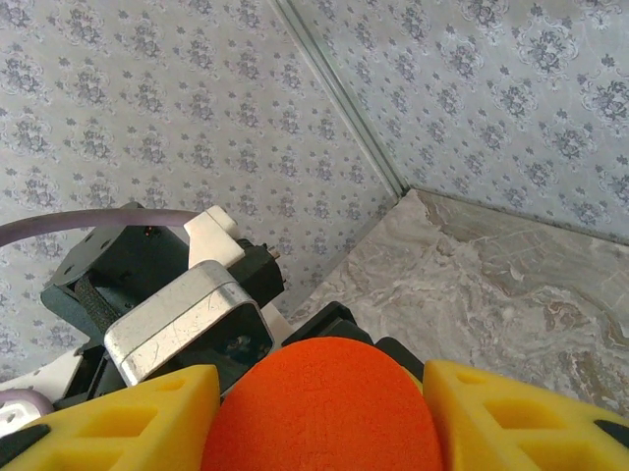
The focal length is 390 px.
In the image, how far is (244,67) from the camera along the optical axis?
2.300ft

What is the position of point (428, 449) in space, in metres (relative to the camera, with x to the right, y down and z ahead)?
(0.021, 0.041, 0.072)

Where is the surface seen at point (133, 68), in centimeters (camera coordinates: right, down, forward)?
(-29.8, -27.5, 62.2)

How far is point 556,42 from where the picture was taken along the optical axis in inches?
15.88

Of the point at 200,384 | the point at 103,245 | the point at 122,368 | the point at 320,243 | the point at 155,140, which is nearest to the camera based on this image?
the point at 200,384

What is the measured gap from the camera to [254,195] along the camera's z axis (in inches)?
30.73

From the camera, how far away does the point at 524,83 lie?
469mm

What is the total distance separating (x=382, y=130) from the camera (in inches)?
32.10

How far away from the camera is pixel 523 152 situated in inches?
21.95

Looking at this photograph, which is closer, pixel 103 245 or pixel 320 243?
pixel 103 245

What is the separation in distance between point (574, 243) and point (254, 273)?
59.8 centimetres

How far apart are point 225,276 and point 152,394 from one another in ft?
0.161

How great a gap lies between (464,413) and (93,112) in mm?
704

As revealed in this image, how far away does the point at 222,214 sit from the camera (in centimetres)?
14.9

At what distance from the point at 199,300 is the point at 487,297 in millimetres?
570

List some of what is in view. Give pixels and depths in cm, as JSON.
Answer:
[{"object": "cap", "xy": [324, 387], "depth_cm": 8.1}]

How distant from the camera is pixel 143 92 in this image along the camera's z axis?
2.091ft

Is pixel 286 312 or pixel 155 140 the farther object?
pixel 286 312
